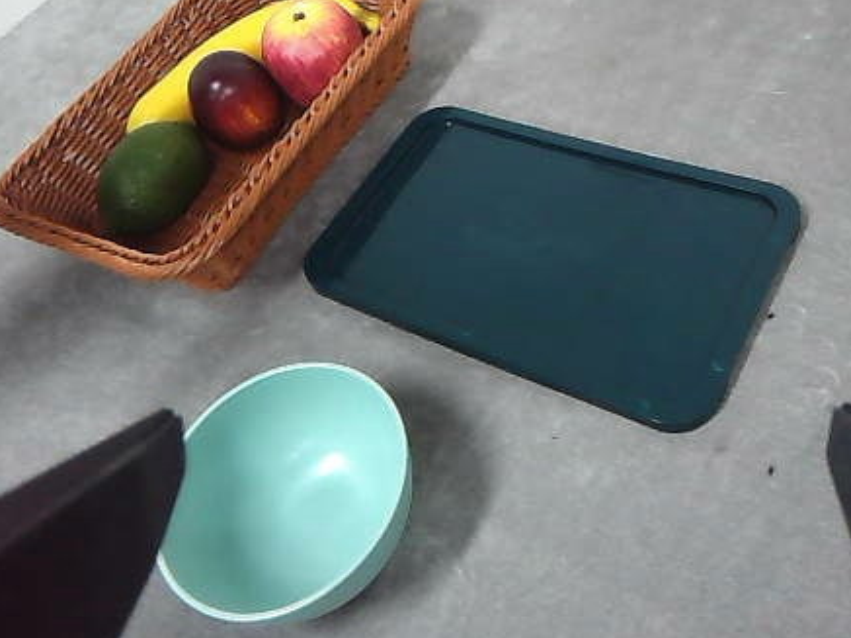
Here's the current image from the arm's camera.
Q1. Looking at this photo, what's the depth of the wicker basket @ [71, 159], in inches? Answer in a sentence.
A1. From where the picture was taken, the wicker basket @ [71, 159] is about 24 in away.

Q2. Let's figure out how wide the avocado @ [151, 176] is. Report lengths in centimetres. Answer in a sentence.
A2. The span of the avocado @ [151, 176] from edge to edge is 6 cm.

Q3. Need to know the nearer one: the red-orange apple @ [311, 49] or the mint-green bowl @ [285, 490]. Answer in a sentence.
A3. Comparing the red-orange apple @ [311, 49] with the mint-green bowl @ [285, 490], the nearer to the camera is the mint-green bowl.

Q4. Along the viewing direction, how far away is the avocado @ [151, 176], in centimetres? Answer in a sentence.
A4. The z-distance from the camera to the avocado @ [151, 176] is 55 cm.

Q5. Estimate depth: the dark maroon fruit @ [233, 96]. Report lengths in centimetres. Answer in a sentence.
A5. The dark maroon fruit @ [233, 96] lies at roughly 58 cm from the camera.

